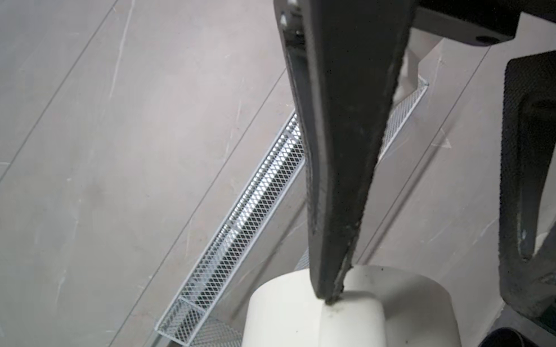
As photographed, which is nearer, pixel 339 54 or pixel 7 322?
pixel 339 54

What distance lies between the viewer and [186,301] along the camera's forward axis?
57.8 centimetres

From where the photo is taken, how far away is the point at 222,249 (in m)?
0.583

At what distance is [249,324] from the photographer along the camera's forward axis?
5.28 inches

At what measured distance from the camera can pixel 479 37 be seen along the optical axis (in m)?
0.112

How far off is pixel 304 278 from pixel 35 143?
648mm

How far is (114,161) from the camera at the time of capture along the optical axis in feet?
2.110

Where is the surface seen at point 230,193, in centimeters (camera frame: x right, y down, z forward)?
(-6.7, 3.0, 61.9)

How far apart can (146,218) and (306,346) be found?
1.847 ft

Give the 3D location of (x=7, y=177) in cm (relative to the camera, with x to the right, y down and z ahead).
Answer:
(-38.9, 0.8, 66.2)

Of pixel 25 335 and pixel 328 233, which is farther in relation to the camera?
pixel 25 335

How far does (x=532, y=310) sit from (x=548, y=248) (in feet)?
0.059

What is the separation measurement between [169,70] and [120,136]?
0.395 feet

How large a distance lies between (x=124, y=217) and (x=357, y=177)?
617mm

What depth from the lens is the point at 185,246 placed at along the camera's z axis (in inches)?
24.61

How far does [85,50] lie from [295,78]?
0.636 meters

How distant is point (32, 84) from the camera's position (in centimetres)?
66.1

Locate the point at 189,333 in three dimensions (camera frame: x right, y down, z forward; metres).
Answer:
(-0.109, 0.196, 0.521)

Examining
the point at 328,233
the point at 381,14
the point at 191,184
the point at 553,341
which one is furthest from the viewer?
the point at 191,184

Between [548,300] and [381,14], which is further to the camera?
[548,300]

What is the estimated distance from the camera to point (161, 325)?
1.661 feet

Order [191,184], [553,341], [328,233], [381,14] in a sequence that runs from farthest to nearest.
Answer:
1. [191,184]
2. [553,341]
3. [328,233]
4. [381,14]

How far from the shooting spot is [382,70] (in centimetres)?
6.3
